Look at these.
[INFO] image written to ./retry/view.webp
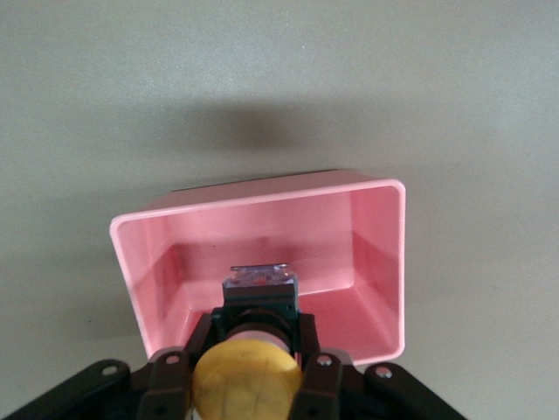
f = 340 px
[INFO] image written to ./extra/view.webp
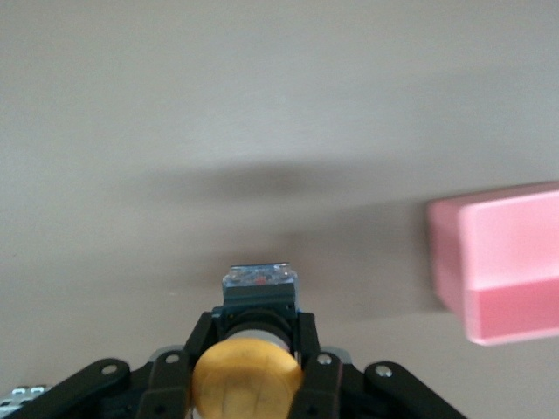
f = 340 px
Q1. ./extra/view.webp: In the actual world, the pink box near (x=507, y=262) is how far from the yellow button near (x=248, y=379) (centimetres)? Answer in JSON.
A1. {"estimate_cm": 30.6}

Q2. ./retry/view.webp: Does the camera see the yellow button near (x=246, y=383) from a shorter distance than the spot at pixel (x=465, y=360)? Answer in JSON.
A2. {"estimate": true}

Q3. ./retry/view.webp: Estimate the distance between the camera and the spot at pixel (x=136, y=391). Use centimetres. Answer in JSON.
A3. {"estimate_cm": 10.8}

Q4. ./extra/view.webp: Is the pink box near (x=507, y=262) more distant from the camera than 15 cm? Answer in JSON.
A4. {"estimate": true}

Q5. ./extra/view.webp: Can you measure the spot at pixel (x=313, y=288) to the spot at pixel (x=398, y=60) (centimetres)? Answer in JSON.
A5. {"estimate_cm": 21.8}

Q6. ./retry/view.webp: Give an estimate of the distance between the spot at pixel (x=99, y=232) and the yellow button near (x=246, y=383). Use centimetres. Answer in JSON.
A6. {"estimate_cm": 17.1}

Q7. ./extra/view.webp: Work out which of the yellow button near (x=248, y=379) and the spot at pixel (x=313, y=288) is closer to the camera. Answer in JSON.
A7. {"estimate": "yellow button near (x=248, y=379)"}

